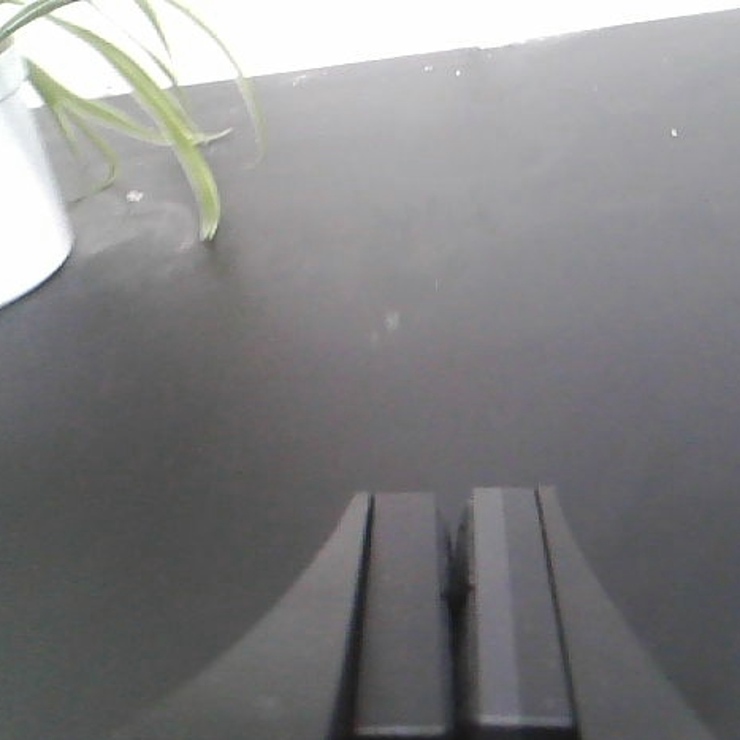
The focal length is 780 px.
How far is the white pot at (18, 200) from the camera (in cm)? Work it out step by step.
Actual size ≈ 14.4 cm
Edge pixels: (18, 53), (18, 297)
Size in pixels = 297 − 53 = 244 px
Depth = focal length × actual size / size in pixels = 780 × 14.4 / 244 = 46.0 cm
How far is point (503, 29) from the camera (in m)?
0.796
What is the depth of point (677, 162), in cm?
51.2
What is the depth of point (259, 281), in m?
0.456
